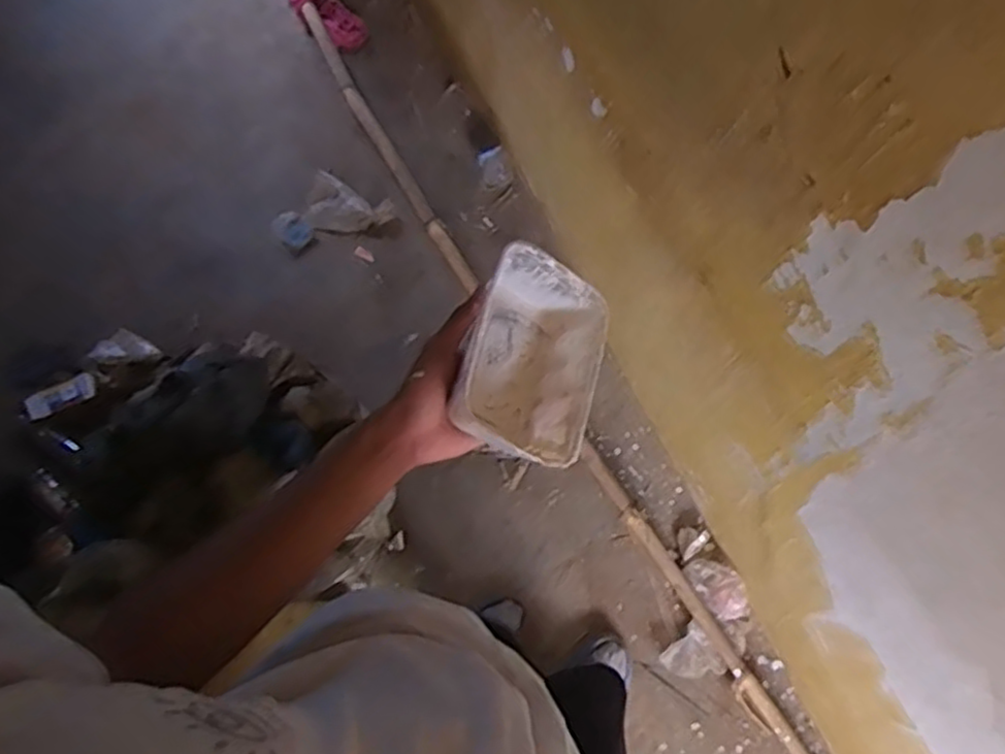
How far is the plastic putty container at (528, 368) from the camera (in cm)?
61.5
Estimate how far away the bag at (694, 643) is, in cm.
149.4
